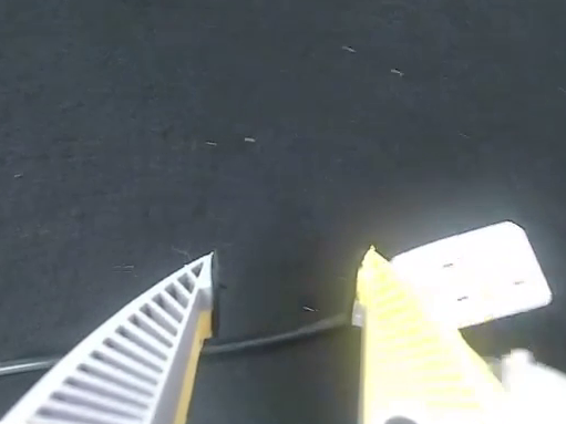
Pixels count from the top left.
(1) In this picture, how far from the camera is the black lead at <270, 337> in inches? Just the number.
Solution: 7.1
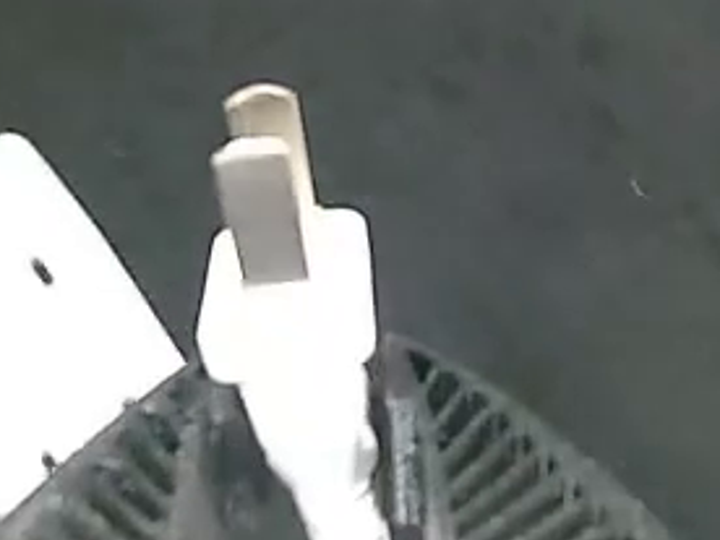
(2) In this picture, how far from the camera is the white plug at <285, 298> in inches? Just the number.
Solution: 4.8
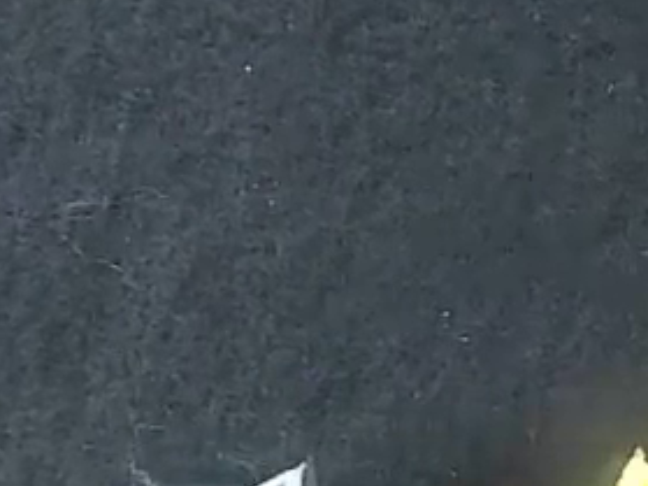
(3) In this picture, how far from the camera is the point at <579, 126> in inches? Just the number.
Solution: 7.2
